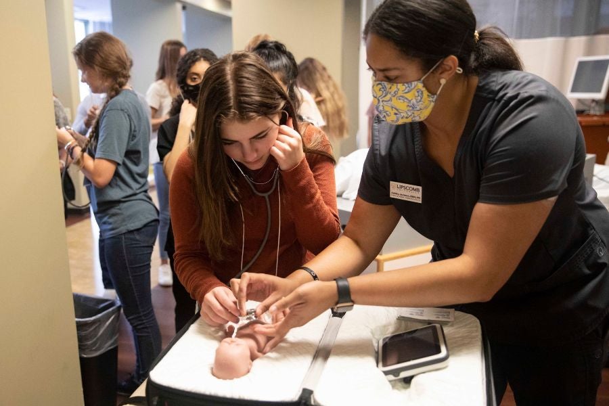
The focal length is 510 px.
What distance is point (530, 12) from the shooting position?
13.8ft

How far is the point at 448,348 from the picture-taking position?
36.4 inches

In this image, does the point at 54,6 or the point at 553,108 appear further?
the point at 54,6

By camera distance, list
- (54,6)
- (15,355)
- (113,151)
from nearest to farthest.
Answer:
(15,355)
(113,151)
(54,6)

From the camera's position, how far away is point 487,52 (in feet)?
3.37

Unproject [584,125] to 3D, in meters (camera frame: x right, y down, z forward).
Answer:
(2.20, -0.61, 4.02)

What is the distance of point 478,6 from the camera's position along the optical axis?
425 cm

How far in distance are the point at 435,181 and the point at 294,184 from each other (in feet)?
1.07

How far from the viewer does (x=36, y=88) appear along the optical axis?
4.91 ft

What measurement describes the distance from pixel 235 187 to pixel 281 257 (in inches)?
9.2

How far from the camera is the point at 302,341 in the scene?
39.1 inches

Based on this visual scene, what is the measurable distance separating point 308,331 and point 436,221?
361mm

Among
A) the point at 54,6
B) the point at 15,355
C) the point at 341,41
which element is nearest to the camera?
the point at 15,355

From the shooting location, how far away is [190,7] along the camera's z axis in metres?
7.53

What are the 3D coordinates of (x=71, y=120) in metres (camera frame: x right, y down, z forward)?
(-2.26, -0.80, 4.97)

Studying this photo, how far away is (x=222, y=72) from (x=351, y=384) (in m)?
0.70

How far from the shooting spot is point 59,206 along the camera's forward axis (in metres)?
1.63

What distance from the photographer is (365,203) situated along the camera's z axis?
120 centimetres

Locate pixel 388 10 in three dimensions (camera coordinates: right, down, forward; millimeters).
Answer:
(155, -355, 946)

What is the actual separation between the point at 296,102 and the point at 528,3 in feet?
11.0

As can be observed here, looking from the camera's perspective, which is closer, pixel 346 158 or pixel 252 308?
pixel 252 308

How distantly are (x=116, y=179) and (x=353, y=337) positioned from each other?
56.9 inches
